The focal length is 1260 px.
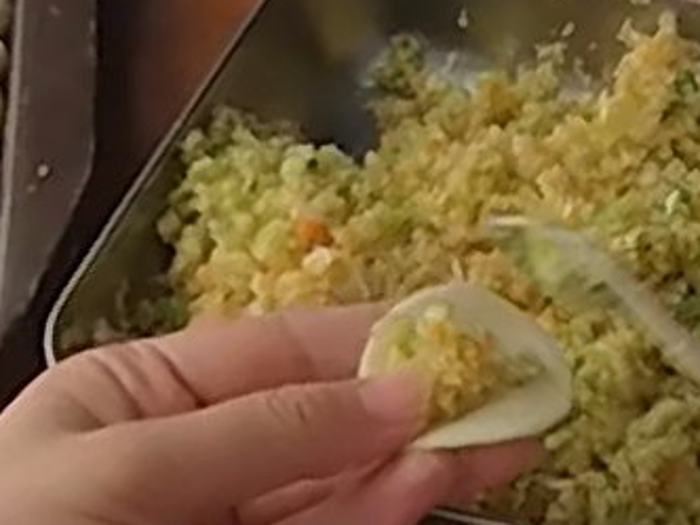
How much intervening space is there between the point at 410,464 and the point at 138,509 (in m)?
0.053

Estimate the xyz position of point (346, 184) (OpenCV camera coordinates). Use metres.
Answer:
(0.000, -0.021, 0.352)

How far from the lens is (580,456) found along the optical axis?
31.6 cm

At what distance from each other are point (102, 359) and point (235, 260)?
0.234 feet

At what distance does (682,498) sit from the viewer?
305 millimetres

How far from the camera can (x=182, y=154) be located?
1.230 feet

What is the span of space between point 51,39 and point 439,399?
0.234 metres

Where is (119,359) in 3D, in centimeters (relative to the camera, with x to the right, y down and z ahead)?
(-4.8, 2.1, 28.3)

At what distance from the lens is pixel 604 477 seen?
31.0 cm

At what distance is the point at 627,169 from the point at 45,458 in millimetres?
182

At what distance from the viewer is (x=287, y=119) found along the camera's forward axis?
1.339 feet

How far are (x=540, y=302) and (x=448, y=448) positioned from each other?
0.089 m

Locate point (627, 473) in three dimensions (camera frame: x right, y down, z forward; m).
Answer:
(0.068, 0.052, 0.304)

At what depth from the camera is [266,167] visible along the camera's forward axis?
1.188 feet

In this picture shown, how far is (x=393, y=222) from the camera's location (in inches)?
13.54

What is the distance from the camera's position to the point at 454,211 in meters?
0.342

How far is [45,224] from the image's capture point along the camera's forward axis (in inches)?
15.24
